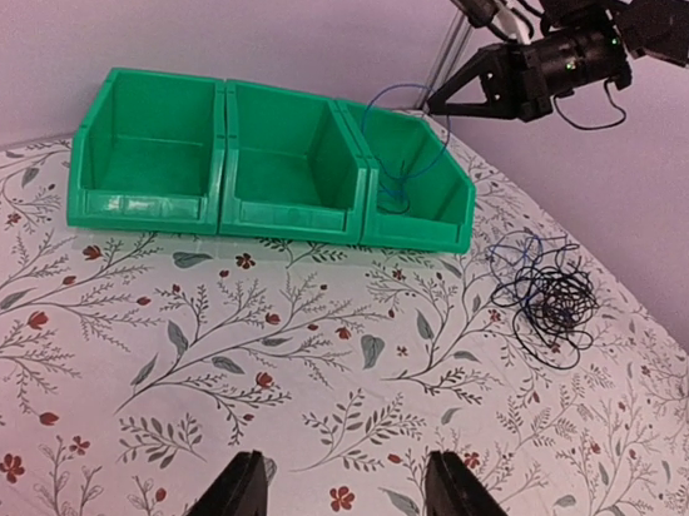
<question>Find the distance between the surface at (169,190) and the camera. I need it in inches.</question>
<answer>14.6 in</answer>
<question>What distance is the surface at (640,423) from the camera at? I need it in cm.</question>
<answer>35.6 cm</answer>
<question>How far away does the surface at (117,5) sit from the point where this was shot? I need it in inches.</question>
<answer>13.6 in</answer>
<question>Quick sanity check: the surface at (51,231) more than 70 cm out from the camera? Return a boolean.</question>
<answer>false</answer>
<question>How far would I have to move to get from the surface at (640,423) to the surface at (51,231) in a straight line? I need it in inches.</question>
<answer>23.4 in</answer>
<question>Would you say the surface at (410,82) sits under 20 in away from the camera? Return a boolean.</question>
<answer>false</answer>
